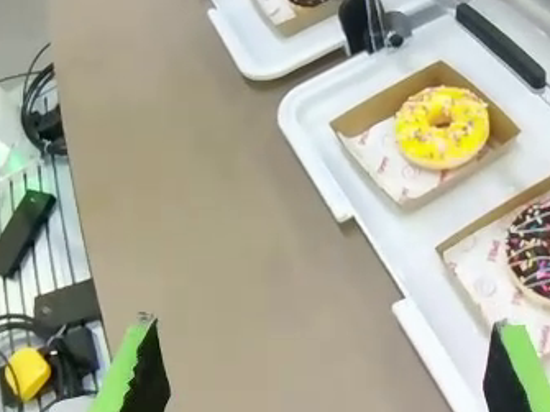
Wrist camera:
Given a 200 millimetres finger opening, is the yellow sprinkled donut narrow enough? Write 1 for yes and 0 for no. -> 1
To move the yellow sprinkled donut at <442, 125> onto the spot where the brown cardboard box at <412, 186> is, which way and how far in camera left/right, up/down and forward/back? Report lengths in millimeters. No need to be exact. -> 34 millimetres to the left, then 60 millimetres down, then 20 millimetres back.
